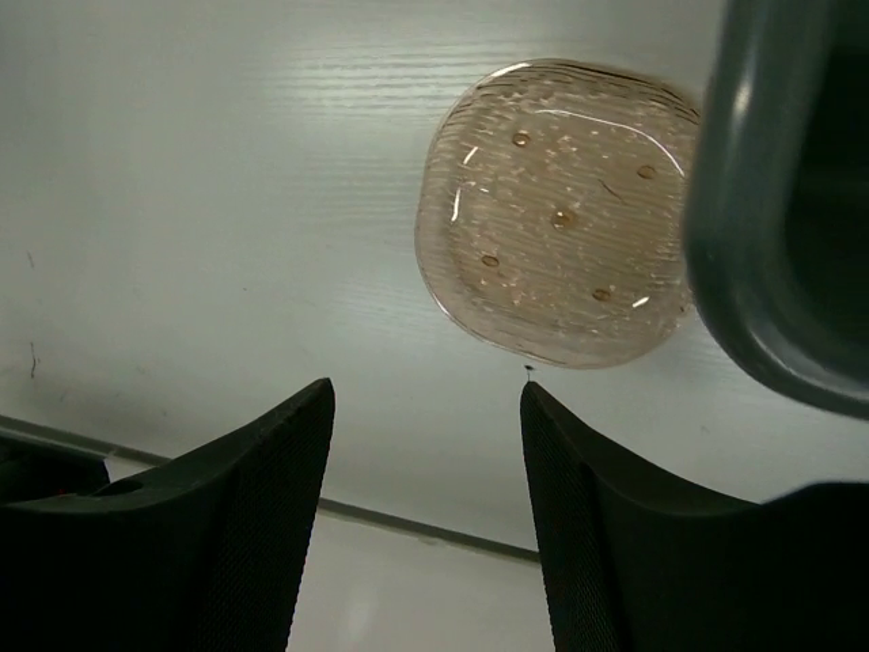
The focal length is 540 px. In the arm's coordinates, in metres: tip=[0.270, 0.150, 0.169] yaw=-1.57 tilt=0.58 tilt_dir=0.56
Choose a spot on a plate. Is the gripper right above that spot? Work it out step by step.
Plate: pixel (564, 211)
Spot straight below the gripper: (530, 257)
Gap right in the picture ≈ 0.015 m
Gap up in the picture ≈ 0.025 m
Picture right, in the arm's axes = (cos(yaw), sin(yaw)) = (cos(-1.57), sin(-1.57)) = (0.001, -1.000)
Picture up, in the arm's axes = (-sin(yaw), cos(yaw)) = (1.000, 0.001)
Move = gap right × picture right + gap up × picture up = 0.015 × (0.001, -1.000) + 0.025 × (1.000, 0.001) = (0.025, -0.015) m
Target = tip + move = (0.270, 0.150) + (0.025, -0.015) = (0.295, 0.135) m
Distance to move = √(0.025² + (-0.015)²) = 0.029 m
Lined up (within 0.02 m)? 0.029 ≥ 0.02, so no
